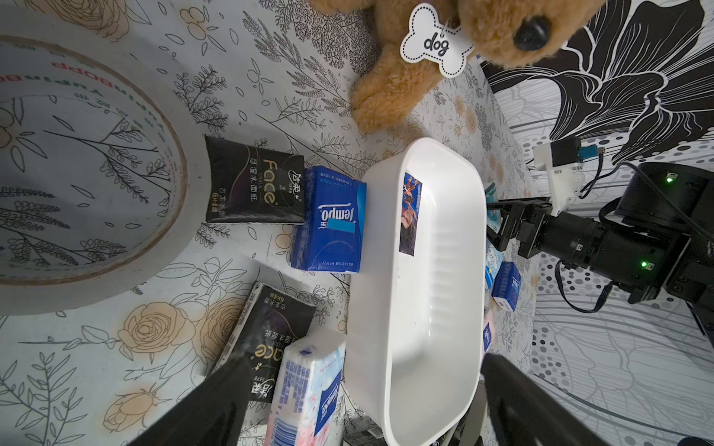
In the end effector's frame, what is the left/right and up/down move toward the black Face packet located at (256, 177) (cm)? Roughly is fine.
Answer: Shift 7 cm left and 4 cm up.
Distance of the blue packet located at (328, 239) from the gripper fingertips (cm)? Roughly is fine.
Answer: About 10 cm straight-line.
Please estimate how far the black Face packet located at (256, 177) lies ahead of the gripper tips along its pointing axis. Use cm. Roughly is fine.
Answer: 9 cm in the pointing direction.
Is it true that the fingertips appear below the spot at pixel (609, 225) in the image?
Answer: Yes.
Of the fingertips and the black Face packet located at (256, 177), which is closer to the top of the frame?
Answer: The black Face packet located at (256, 177) is nearer the top of the frame than the fingertips.
